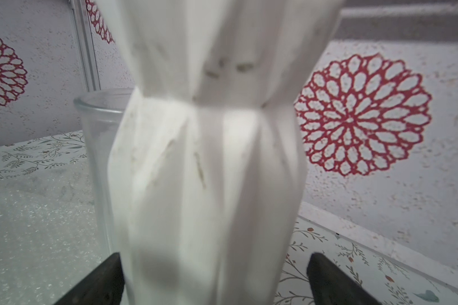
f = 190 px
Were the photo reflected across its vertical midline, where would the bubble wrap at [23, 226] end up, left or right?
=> right
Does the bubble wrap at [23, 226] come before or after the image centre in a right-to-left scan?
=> after
